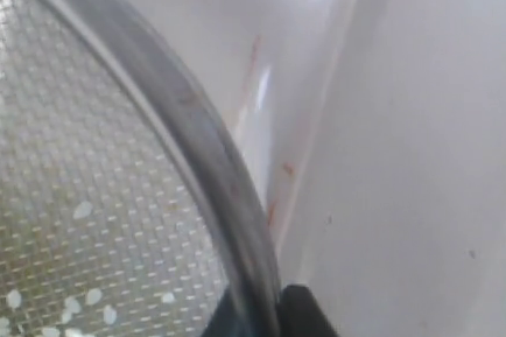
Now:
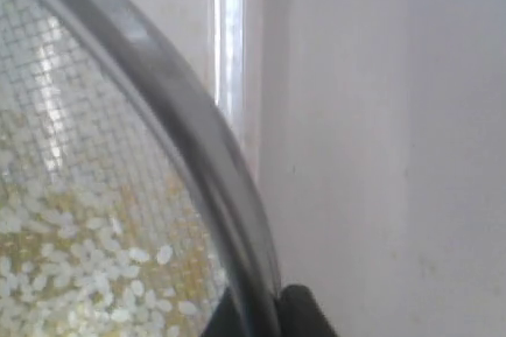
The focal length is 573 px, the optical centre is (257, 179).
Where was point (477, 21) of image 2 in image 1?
out of view
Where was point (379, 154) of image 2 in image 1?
[455, 225]
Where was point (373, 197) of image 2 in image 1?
[433, 276]
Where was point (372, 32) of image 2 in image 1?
[487, 72]
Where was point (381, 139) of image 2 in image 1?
[463, 208]
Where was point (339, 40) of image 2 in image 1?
[442, 73]
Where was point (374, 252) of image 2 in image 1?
out of view
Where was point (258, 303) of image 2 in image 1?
on the gripper
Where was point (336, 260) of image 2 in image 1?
out of view
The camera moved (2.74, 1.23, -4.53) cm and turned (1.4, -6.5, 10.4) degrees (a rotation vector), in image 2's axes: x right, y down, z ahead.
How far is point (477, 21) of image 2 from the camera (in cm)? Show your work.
In image 1: out of view, so can't triangulate
Estimated depth ~ 16.3 cm
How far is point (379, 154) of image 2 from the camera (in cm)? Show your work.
In image 1: (455, 225)
Lens distortion: small
Without the rotation = (455, 225) rotated by (-1.4, 6.5, -10.4) degrees = (538, 197)
Shift in x = 538 - 379 = 159 px
Pixels from centre = 538 - 257 = 281 px
Depth = (focal length * move right - pixels from centre * move ahead) / shift = (573 * 2.74 - 281 * (-4.53)) / 159 = (1570.02 - (-1272.93)) / 159 = 2842.95 / 159 = 17.9 cm
